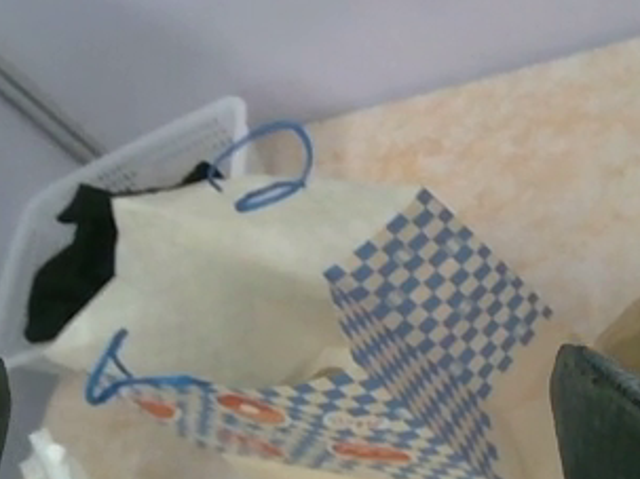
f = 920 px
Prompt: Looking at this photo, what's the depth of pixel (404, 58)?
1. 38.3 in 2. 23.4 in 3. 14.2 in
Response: 1.

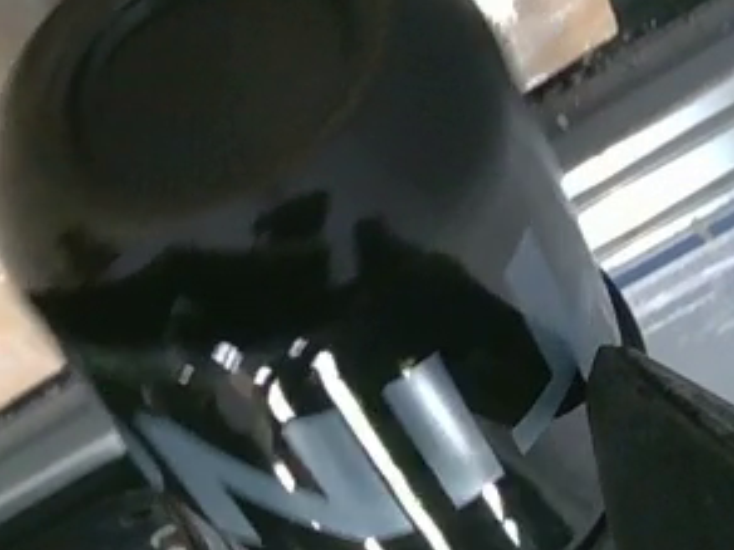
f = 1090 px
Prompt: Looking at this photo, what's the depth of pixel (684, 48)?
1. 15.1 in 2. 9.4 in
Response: 2.

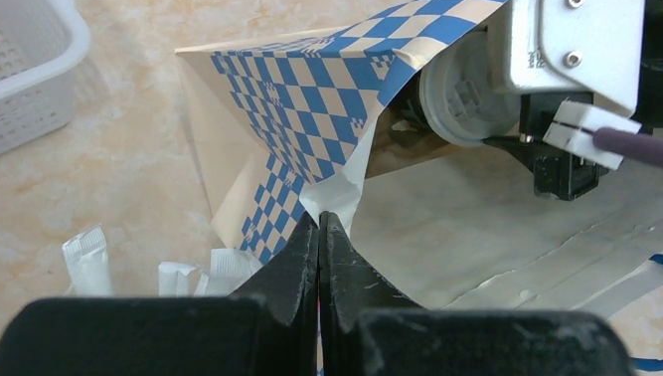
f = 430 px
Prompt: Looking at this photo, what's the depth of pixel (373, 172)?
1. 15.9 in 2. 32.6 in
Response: 1.

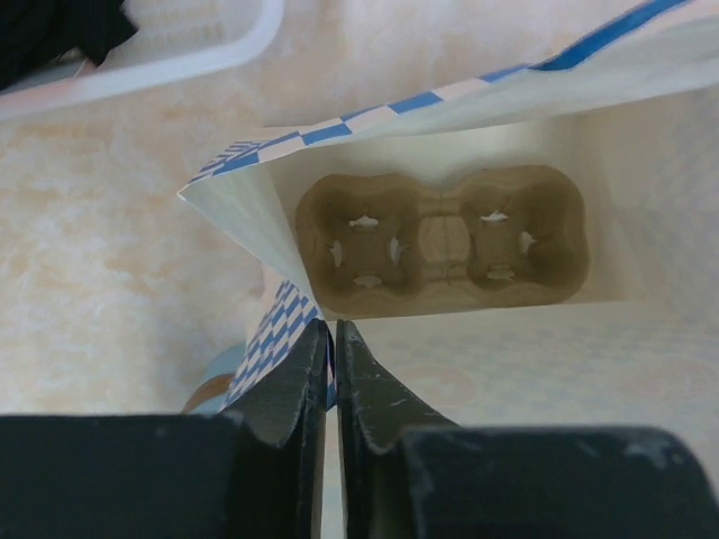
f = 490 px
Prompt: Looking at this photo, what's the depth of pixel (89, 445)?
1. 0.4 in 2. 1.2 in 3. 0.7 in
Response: 2.

